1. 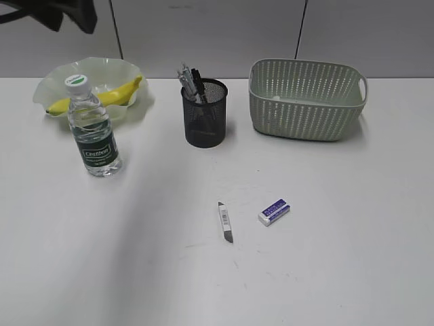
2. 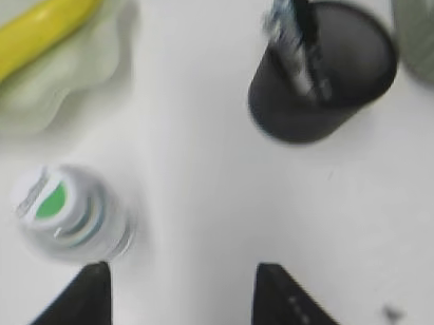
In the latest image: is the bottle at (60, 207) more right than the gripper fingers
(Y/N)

N

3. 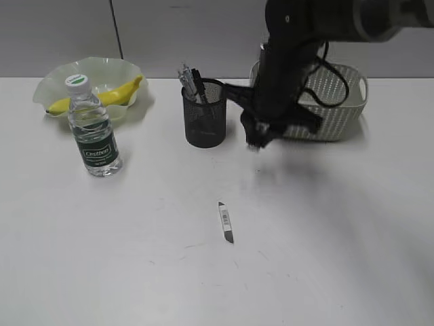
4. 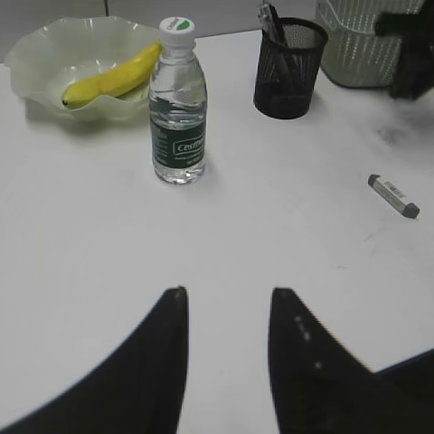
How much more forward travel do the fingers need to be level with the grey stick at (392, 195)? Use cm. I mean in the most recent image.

Roughly 35.9 cm.

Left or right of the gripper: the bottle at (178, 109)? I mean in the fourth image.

Going by the photo, left.

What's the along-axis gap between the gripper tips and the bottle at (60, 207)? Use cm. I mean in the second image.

Close to 11.3 cm.

